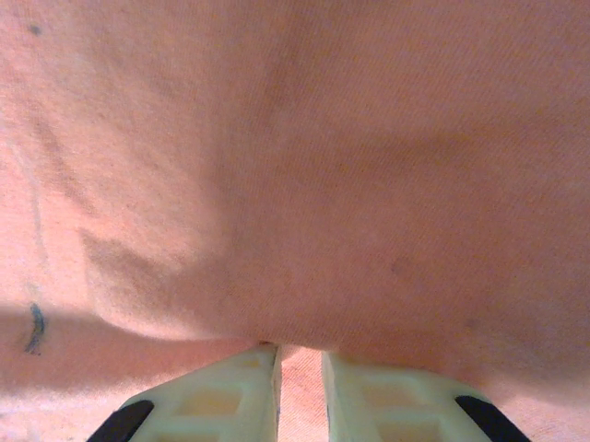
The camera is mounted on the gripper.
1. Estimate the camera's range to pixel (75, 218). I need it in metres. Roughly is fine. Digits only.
0.10
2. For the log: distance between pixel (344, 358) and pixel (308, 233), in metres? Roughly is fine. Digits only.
0.03
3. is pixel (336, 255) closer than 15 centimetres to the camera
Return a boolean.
True
